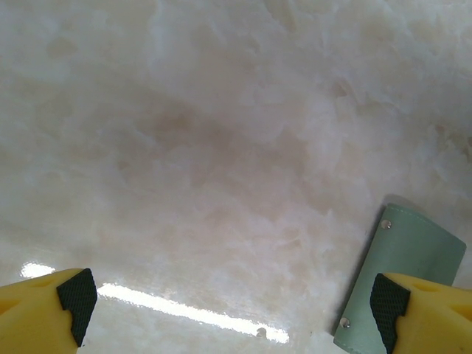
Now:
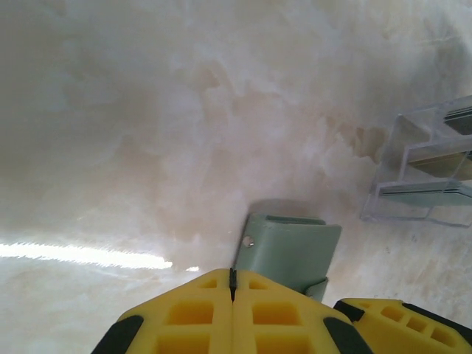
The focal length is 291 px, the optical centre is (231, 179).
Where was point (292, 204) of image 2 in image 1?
[410, 200]
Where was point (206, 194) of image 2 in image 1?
[338, 176]
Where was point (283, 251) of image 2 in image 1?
[408, 232]
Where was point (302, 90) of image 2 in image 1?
[411, 101]
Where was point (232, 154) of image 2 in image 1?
[357, 147]
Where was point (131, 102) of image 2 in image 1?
[290, 103]
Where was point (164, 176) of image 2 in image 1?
[308, 157]
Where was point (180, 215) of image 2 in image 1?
[318, 190]
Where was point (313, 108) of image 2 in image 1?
[423, 117]
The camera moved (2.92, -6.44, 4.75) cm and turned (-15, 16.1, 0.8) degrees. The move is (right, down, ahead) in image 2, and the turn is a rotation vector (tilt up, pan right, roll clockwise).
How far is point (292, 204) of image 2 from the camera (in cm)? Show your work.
In image 1: (410, 200)
Lens distortion: small
Without the rotation = (410, 200) rotated by (15, -16.1, -0.8) degrees = (313, 123)
Disparity in y = 123 - 204 = -81 px
Pixels from centre = 123 - 179 = -56 px
Depth = (focal length * move down - pixels from centre * move ahead) / disparity = (291 * (-6.44) - (-56) * 4.75) / (-81) = (-1874.04 - (-266)) / (-81) = -1608.04 / (-81) = 19.9 cm
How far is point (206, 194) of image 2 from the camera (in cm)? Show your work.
In image 1: (338, 176)
Lens distortion: small
Without the rotation = (338, 176) rotated by (15, -16.1, -0.8) degrees = (253, 99)
Disparity in y = 99 - 194 = -95 px
Pixels from centre = 99 - 179 = -80 px
Depth = (focal length * move down - pixels from centre * move ahead) / disparity = (291 * (-6.44) - (-80) * 4.75) / (-95) = (-1874.04 - (-380)) / (-95) = -1494.04 / (-95) = 15.7 cm
